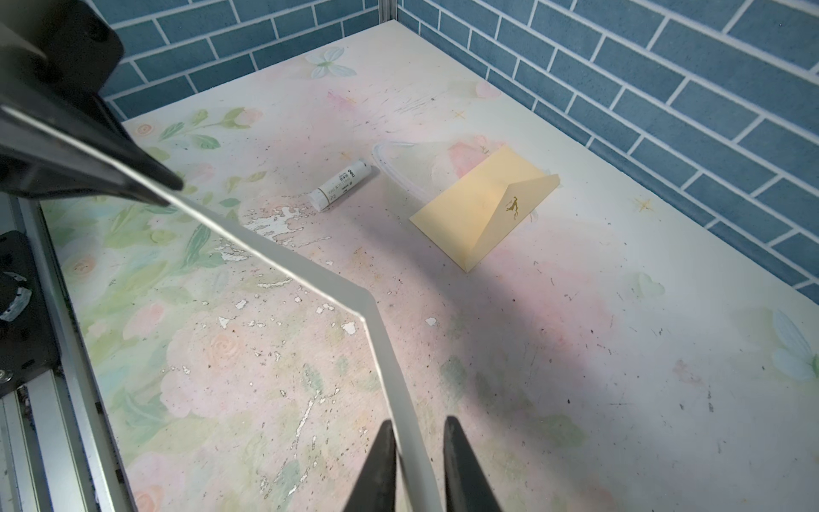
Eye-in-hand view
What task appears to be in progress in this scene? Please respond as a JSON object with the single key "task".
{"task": "handling stationery items on a table, possibly to seal an envelope"}

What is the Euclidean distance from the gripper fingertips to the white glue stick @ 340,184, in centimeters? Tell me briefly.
approx 36.5 cm

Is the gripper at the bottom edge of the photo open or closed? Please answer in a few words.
Open, with the fingertips apart.

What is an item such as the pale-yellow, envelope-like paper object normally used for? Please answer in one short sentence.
It is normally used to hold a letter or card.

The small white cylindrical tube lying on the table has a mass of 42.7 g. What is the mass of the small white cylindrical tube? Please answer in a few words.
42.7 g

